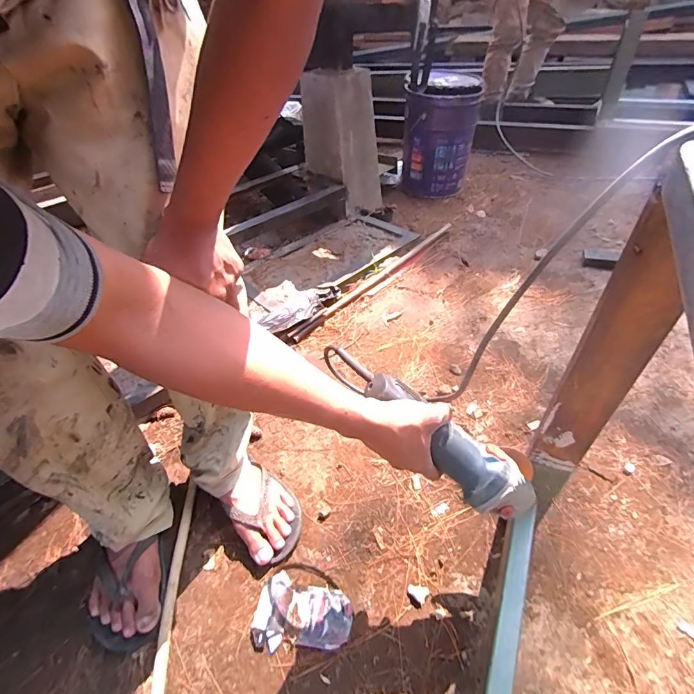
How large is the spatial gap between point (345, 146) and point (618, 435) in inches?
45.12

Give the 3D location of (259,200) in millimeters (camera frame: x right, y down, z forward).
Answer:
(-378, -633, 1709)

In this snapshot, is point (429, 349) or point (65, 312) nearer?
point (65, 312)

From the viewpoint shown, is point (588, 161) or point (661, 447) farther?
point (588, 161)

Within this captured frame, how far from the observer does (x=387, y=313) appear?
3.634ft

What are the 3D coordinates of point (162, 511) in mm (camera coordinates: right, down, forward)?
(-310, 277, 666)

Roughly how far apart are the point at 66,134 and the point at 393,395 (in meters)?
0.44

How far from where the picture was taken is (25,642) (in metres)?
0.60

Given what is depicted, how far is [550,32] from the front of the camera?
1.94 m

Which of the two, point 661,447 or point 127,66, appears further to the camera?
point 661,447

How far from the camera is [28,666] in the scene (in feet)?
1.90

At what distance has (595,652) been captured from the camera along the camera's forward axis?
1.775ft

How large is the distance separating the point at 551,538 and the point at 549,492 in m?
0.14

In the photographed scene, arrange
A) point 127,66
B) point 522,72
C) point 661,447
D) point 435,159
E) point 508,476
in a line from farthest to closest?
point 522,72 → point 435,159 → point 661,447 → point 508,476 → point 127,66

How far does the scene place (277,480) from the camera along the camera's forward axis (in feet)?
2.50

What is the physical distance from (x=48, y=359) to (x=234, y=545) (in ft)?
1.40

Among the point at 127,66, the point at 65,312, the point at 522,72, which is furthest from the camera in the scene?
the point at 522,72

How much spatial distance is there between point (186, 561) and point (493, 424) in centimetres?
62.6

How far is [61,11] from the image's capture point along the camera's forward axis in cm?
33.8

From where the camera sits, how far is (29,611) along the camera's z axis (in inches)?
24.88

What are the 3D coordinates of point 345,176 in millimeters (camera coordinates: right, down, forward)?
(-6, -591, 1370)

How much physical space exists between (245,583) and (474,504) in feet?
1.32

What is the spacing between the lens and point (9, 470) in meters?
0.42
